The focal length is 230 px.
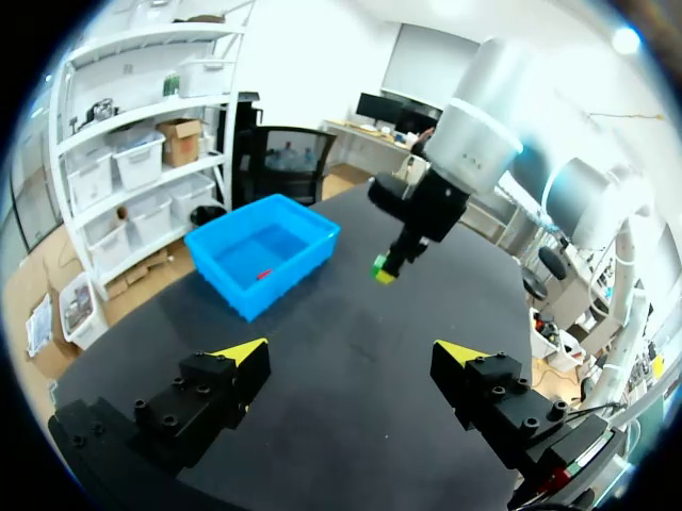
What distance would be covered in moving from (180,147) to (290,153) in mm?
661

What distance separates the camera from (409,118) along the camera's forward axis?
8.239ft

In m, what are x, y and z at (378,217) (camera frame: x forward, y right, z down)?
(0.639, 0.081, -0.124)

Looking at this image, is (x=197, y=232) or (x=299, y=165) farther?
(x=299, y=165)

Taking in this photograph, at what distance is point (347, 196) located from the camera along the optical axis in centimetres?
69.7

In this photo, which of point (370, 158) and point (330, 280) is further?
point (370, 158)

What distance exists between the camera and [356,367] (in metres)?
0.287

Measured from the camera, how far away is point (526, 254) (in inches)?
86.45

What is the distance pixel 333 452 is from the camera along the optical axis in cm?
18.8

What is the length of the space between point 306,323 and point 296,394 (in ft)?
0.366

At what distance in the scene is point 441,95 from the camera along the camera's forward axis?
234.3 cm

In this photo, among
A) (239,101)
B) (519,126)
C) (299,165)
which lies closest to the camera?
(519,126)

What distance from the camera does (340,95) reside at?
235.8 cm

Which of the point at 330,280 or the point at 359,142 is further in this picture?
the point at 359,142

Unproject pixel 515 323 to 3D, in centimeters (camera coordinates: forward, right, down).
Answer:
(44.5, 41.9, 16.0)

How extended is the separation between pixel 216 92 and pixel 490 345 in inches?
64.38

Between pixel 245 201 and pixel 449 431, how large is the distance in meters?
1.345

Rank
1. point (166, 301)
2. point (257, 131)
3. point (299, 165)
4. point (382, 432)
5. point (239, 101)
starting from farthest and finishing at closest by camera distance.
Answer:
point (239, 101) → point (299, 165) → point (257, 131) → point (166, 301) → point (382, 432)

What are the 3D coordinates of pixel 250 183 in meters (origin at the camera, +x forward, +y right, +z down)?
(1.137, -0.566, -0.437)

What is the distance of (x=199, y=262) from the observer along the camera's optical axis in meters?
0.292

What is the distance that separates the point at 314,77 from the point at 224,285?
2.619 metres

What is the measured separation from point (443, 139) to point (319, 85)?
2649 millimetres

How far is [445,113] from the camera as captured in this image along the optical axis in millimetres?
188
